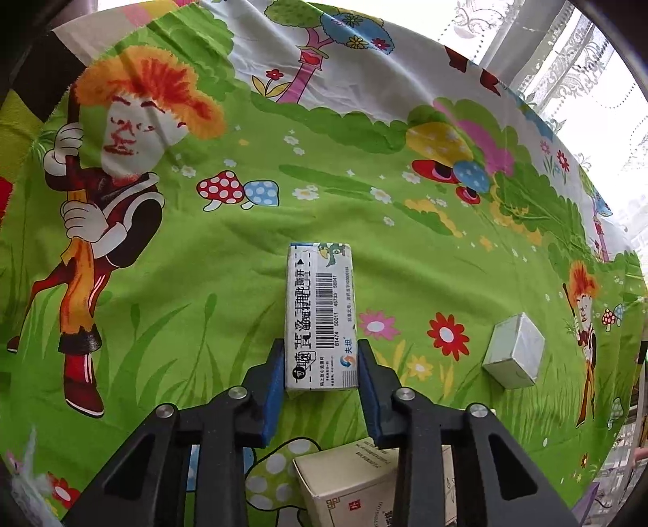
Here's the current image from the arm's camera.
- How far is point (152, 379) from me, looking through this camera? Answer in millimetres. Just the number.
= 104
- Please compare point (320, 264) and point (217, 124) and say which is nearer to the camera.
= point (320, 264)
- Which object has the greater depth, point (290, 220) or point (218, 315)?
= point (290, 220)
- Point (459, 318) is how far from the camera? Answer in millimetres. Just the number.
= 168
